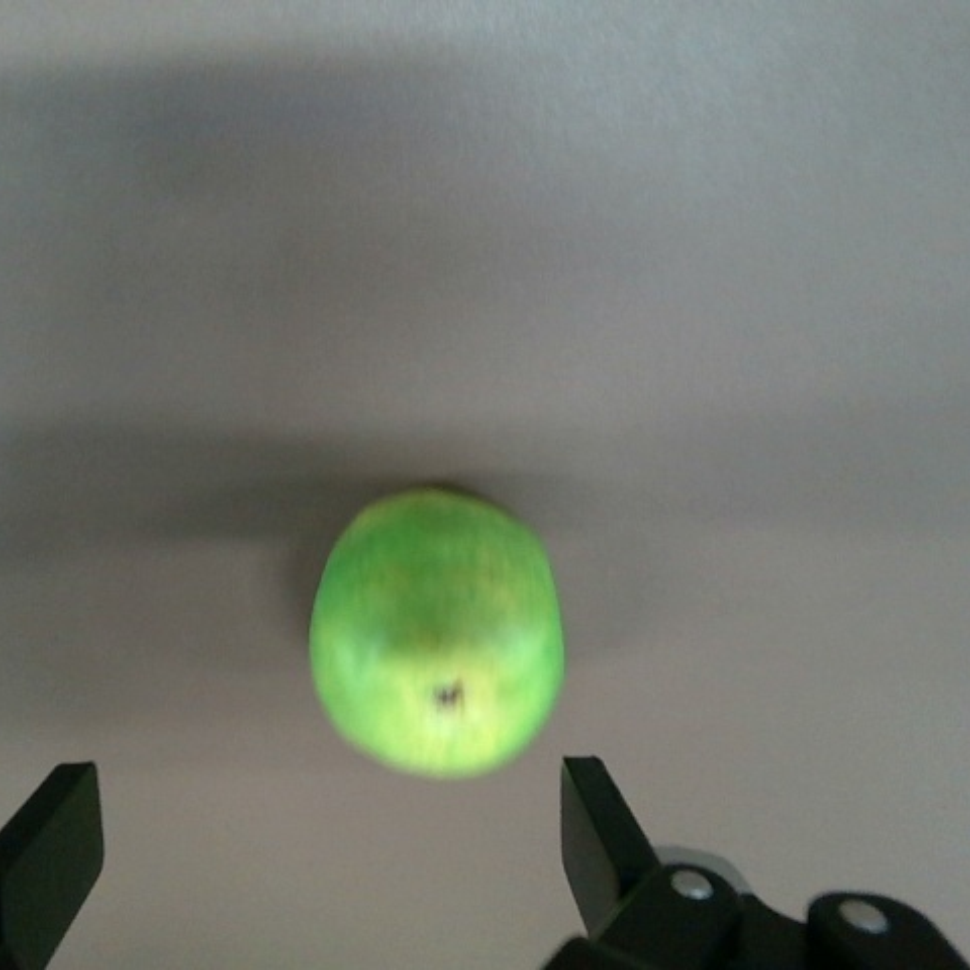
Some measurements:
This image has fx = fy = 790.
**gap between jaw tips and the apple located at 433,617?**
The gap between the jaw tips and the apple located at 433,617 is about 2.3 inches.

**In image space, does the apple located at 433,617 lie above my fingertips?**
Yes.

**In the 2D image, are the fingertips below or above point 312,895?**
The fingertips appear above point 312,895 in the 2D image.

